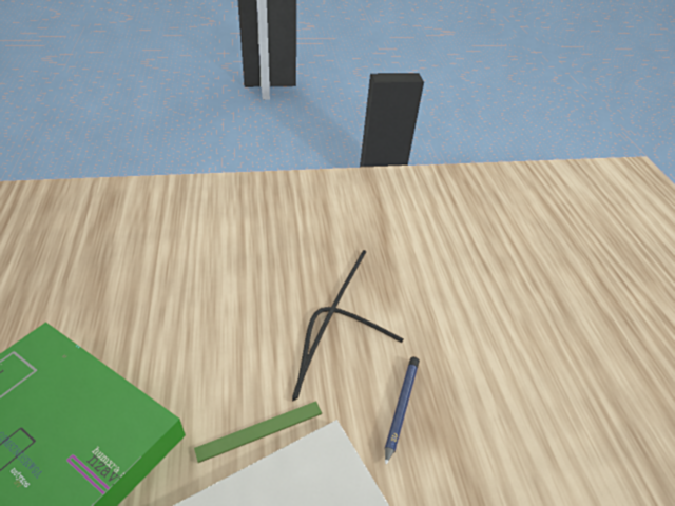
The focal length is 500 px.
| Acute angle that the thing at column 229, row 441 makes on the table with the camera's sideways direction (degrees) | 25° |
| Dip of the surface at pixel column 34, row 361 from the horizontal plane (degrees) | 9° |
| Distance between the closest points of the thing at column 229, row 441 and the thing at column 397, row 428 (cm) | 6.0 centimetres |
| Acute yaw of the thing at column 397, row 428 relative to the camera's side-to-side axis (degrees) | 71° |
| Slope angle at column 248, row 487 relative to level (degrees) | 0° |
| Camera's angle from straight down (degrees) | 45° |
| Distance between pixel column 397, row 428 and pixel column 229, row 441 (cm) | 14.3 centimetres |
